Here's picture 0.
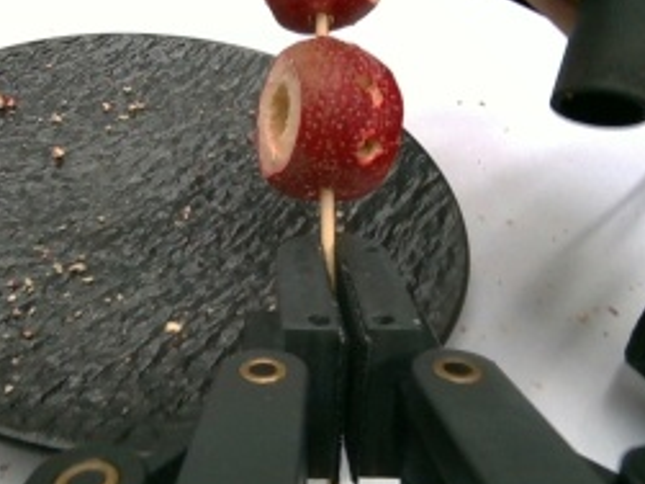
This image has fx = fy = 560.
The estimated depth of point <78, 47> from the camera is 24 cm.
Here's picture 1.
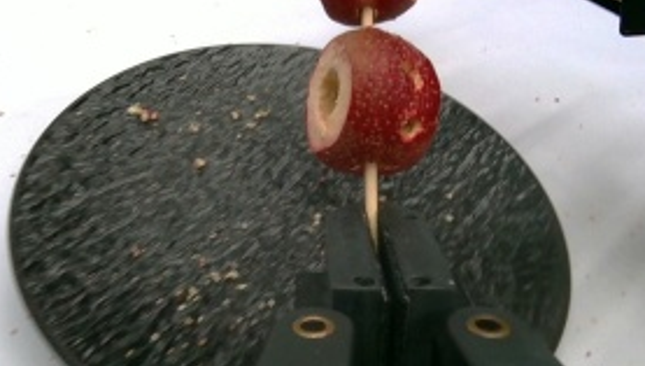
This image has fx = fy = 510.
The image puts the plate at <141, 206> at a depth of 19 cm.
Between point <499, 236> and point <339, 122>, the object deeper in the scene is point <499, 236>.
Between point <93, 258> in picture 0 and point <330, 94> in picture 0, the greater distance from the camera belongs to point <93, 258> in picture 0.
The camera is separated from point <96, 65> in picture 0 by 24 cm.
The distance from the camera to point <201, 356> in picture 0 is 15 cm.
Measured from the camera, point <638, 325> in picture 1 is 21 cm away.
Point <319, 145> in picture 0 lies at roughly 9 cm from the camera.
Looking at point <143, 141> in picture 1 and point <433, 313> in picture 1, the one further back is point <143, 141> in picture 1.
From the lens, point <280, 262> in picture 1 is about 19 cm away.
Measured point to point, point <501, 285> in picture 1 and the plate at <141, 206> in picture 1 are 14 cm apart.
